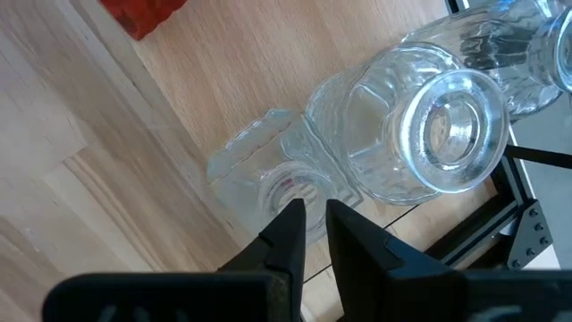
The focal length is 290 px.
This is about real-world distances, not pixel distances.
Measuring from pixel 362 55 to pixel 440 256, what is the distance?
214mm

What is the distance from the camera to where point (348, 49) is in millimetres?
190

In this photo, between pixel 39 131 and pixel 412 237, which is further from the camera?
pixel 412 237

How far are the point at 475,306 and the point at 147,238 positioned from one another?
236 millimetres

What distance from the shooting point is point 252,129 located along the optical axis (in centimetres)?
18.3

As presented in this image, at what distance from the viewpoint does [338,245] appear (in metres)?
0.09

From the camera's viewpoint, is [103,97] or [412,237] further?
[412,237]

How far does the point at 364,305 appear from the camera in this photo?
0.232 ft

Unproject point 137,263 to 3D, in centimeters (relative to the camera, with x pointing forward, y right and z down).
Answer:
(22.6, -12.1, 8.0)

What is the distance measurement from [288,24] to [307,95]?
44 millimetres

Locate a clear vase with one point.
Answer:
[448,132]

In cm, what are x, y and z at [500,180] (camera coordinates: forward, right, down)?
(29.3, 21.3, 1.9)

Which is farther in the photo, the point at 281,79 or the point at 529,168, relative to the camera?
the point at 529,168

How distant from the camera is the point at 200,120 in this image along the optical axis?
175 mm

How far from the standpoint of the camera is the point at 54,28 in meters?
0.18

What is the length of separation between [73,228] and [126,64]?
12.4 cm

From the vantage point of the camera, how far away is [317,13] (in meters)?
0.18

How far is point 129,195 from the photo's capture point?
215 millimetres
